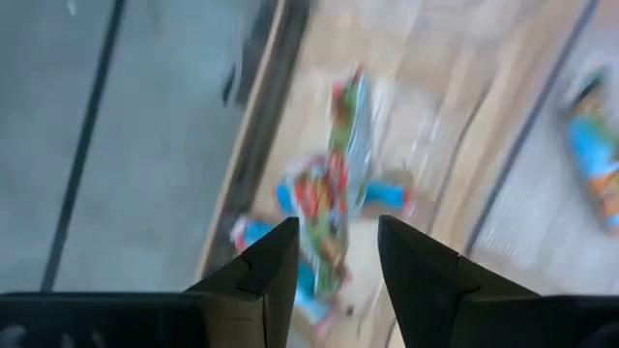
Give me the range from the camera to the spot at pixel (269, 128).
Maybe 285 mm.
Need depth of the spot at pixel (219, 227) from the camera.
Somewhere near 292 mm.
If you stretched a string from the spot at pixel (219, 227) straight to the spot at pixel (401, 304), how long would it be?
The distance is about 232 mm.
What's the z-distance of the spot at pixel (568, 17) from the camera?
Approximately 241 mm.
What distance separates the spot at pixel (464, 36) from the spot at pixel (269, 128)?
About 182 mm, straight-line.
